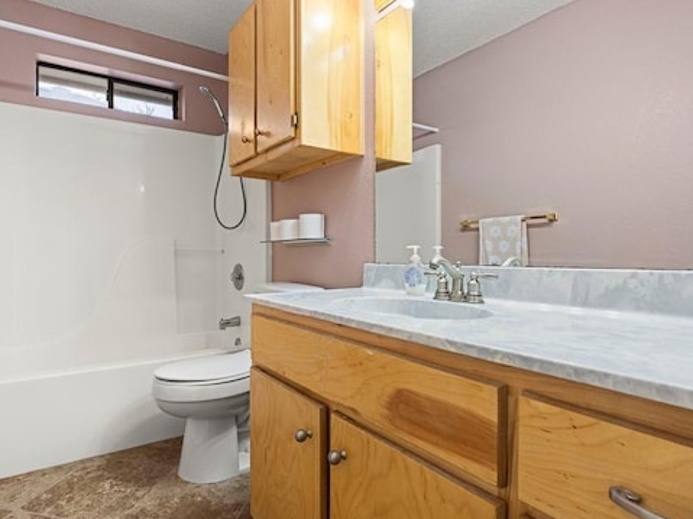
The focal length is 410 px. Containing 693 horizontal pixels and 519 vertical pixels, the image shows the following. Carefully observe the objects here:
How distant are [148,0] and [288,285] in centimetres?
179

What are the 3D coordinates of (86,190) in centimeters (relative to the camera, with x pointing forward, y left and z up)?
(221, 149, 40)

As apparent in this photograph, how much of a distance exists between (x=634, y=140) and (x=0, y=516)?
2.31 metres

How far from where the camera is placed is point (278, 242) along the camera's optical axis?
2.03 meters

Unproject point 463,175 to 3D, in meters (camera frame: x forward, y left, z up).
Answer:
(1.37, -0.37, 0.27)

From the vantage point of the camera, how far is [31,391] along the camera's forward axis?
1.74m

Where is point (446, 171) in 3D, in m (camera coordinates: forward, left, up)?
(1.42, -0.33, 0.30)

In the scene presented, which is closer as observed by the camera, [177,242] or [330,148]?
[330,148]

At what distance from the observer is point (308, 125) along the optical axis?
147cm

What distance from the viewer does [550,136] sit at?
45.8 inches

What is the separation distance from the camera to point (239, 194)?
2439 mm

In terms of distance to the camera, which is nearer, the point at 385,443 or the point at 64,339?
the point at 385,443

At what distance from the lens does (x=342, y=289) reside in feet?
5.05

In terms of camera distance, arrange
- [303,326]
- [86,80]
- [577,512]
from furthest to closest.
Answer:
[86,80]
[303,326]
[577,512]

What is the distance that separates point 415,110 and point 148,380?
1.86 metres

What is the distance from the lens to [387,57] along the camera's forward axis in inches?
63.9

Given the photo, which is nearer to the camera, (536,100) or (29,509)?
(536,100)

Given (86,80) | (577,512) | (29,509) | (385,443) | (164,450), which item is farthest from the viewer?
(86,80)

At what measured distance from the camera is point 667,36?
3.19 feet

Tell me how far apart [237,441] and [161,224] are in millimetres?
1388

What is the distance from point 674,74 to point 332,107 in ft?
3.18

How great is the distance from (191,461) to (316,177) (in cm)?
135

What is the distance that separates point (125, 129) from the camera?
233 centimetres
